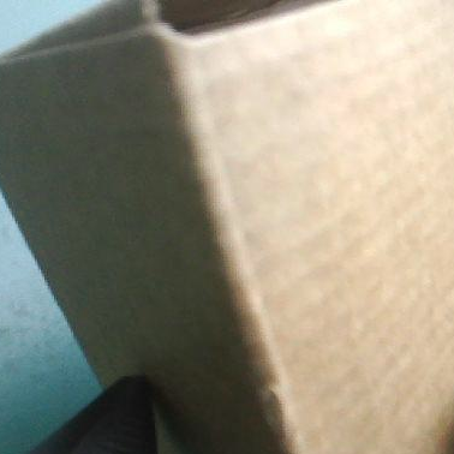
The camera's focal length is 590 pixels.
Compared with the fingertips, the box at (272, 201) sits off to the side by 0.7 centimetres to the left.
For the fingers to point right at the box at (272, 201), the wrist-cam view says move up.
